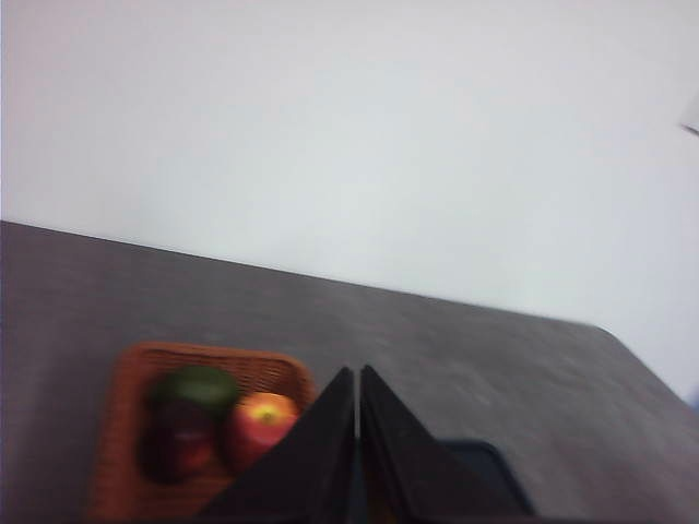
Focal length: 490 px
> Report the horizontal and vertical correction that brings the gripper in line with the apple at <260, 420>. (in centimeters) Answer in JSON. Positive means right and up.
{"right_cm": -8.9, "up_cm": -22.0}
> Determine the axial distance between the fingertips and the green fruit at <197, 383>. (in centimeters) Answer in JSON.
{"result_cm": 29.6}
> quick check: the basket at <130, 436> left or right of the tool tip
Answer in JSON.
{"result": "left"}
